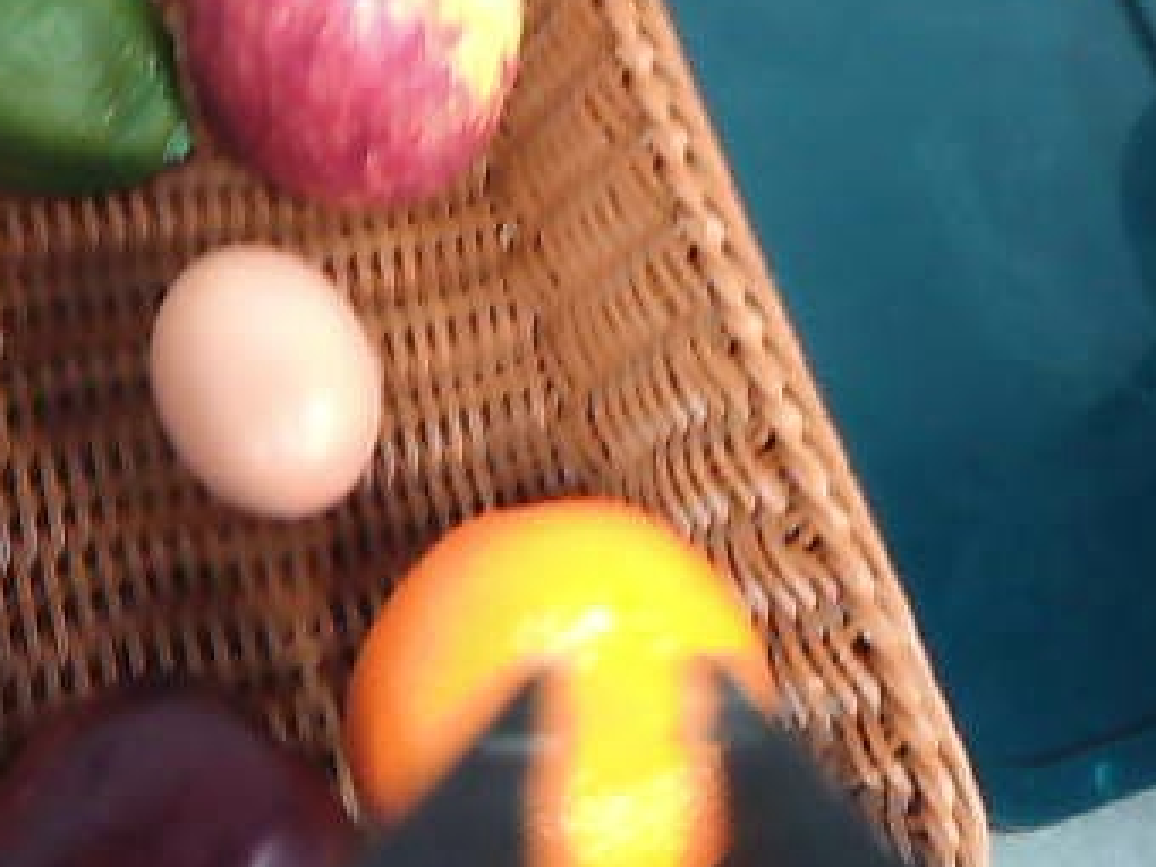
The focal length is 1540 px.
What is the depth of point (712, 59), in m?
0.421
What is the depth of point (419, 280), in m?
0.360
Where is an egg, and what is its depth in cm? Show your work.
Pixel: (263, 348)
Edge pixels: (202, 256), (329, 508)
Size in pixels = √((329 - 202)² + (508 - 256)²) = 282 px
Actual size ≈ 5.7 cm
Depth = focal length · actual size / size in pixels = 1540 · 5.7 / 282 = 31.1 cm
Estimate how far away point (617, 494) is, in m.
0.341
